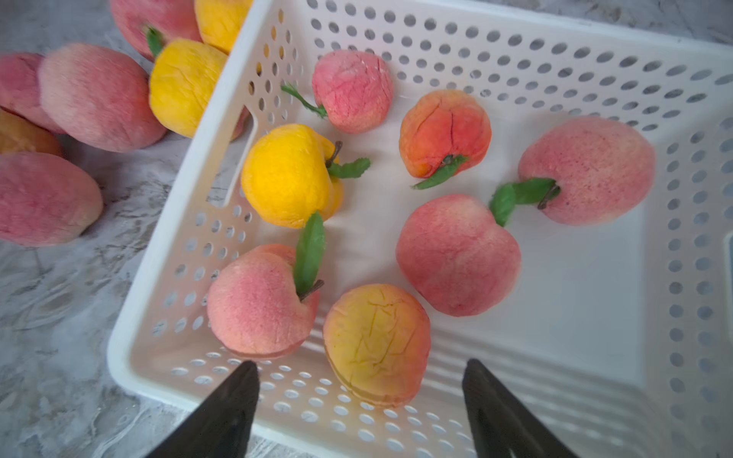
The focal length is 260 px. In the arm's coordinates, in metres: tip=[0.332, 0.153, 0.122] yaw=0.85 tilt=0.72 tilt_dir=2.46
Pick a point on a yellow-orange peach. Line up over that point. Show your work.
Yellow-orange peach: pixel (377, 344)
Where the gripper would land: (365, 350)
Offset right in the image ≈ 0.006 m
Offset up in the image ≈ 0.002 m
Image right, in the arm's axes = (cos(yaw), sin(yaw)) = (cos(0.85), sin(0.85)) = (0.660, 0.751)
Image up, in the arm's axes = (-sin(yaw), cos(yaw)) = (-0.751, 0.660)
Move = offset right · image right + offset up · image up = 0.006 · (0.660, 0.751) + 0.002 · (-0.751, 0.660) = (0.002, 0.006) m
Goal = tip + move = (0.332, 0.153) + (0.002, 0.006) = (0.334, 0.159) m
Length of the move = √(0.002² + 0.006²) = 0.006 m
Already lined up (within 0.02 m)? 0.006 < 0.02, so yes
